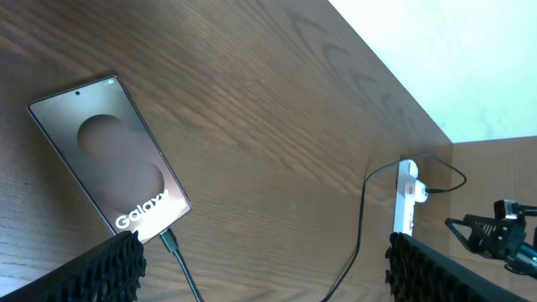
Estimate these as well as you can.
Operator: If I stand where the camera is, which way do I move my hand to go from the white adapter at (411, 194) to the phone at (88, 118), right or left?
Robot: left
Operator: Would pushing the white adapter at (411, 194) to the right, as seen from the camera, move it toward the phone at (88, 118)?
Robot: no
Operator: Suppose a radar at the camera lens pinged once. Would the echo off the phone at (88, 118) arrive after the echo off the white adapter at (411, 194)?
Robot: no
